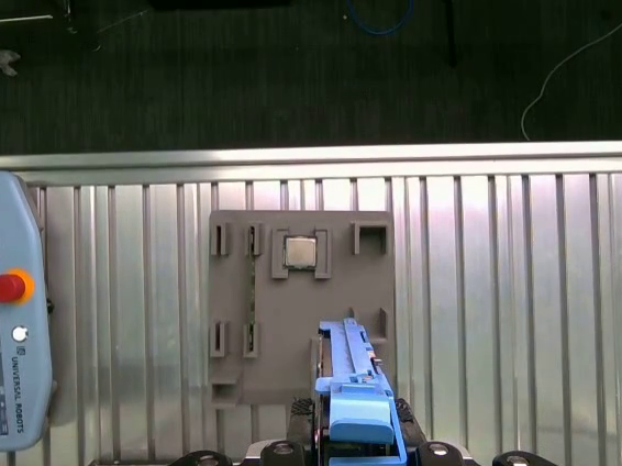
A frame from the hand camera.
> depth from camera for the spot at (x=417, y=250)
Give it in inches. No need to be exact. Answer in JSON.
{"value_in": 19}
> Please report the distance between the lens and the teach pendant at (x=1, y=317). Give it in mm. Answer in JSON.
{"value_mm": 463}
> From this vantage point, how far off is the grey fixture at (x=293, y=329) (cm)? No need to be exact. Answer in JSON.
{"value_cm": 49}
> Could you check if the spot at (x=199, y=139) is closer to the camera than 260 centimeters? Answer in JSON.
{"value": true}
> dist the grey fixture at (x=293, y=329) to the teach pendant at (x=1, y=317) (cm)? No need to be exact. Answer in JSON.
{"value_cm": 31}
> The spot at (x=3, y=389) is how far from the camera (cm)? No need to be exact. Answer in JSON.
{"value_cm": 46}
